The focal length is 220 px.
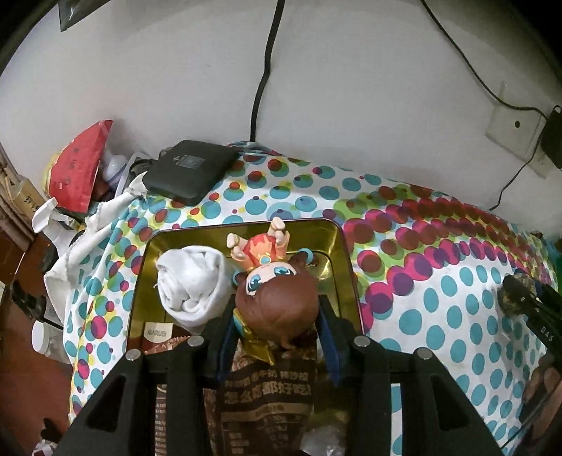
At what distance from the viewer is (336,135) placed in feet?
0.787

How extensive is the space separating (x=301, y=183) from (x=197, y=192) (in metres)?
0.125

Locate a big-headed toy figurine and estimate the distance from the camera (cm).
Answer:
[270, 281], 9.6 cm

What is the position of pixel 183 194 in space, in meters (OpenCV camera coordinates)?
(-0.111, -0.056, 0.235)

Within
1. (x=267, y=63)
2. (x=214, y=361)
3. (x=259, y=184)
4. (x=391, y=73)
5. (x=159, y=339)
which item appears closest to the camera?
(x=214, y=361)

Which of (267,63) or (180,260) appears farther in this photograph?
(267,63)

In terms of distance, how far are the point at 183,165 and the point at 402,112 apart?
282mm

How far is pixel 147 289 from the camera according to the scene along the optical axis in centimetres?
13.8

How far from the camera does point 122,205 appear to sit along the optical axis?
236mm

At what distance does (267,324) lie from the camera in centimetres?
8.8

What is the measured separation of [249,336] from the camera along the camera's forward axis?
9.4cm

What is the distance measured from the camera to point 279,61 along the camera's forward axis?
0.177 m

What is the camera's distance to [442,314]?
0.156m

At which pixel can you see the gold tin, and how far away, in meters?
[337,232], 0.151 meters

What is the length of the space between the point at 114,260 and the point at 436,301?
0.358 m

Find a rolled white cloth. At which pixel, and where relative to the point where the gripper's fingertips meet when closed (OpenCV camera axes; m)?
[191,281], offset (-0.050, -0.012, -0.012)

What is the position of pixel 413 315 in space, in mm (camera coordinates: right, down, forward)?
(125, 67, 160)

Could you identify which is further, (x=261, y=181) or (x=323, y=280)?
(x=261, y=181)

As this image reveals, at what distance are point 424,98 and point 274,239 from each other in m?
0.231

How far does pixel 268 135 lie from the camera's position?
0.884 feet
